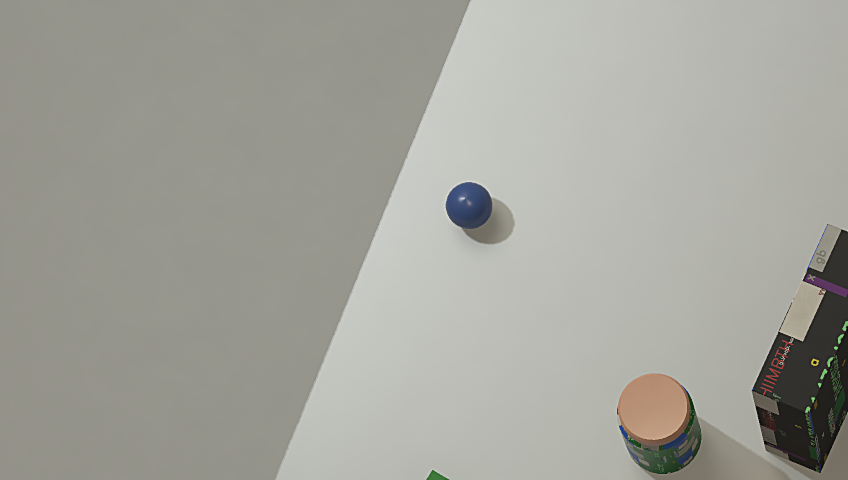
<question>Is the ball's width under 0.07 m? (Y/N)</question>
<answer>Y</answer>
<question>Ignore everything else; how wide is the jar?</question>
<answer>0.07 m</answer>
